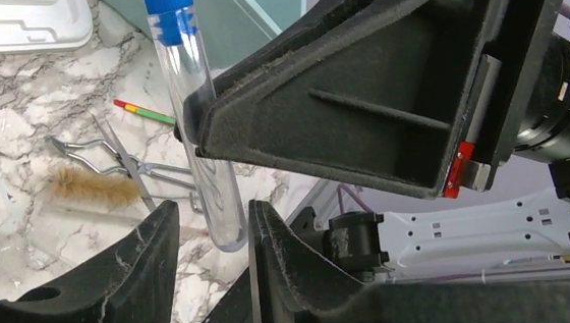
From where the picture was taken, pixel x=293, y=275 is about 83 mm away.
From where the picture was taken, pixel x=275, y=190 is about 655 mm away.
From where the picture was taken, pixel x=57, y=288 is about 72 mm away.
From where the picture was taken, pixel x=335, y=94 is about 134 mm away.
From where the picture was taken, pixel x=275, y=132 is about 127 mm away.
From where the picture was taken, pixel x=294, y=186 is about 705 mm away.
